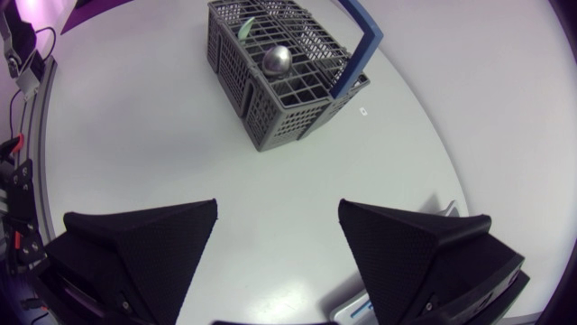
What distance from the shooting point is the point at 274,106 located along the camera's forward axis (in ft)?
0.637

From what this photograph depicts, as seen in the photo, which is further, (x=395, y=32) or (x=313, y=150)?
(x=395, y=32)

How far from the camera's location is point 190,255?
0.072 m

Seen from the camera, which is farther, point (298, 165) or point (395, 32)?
point (395, 32)

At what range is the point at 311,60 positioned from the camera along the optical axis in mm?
224

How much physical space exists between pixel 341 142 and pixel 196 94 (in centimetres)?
25.6

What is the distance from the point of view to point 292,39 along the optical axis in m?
0.231

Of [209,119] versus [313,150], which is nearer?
[209,119]

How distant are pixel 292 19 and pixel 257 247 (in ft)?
1.047

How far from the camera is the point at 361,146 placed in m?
0.355

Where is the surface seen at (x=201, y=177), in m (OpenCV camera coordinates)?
(-0.105, 0.034, 0.259)

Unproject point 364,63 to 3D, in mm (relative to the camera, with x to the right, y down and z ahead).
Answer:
(81, -85, 172)

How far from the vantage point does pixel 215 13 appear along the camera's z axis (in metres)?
0.220

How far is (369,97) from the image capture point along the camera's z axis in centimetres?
41.6

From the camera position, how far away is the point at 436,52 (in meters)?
0.387

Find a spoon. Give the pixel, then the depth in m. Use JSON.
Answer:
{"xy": [277, 60], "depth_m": 0.184}

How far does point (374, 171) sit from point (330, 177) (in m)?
0.098

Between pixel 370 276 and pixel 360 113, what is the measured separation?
1.205ft
